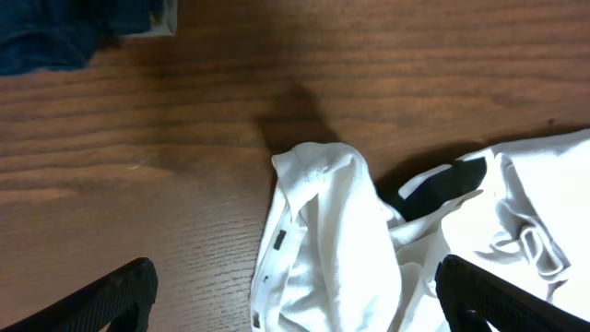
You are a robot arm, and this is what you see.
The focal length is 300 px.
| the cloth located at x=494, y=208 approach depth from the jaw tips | 10.8 centimeters |
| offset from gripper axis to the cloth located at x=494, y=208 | 14.3 centimeters right, 4.9 centimeters down |
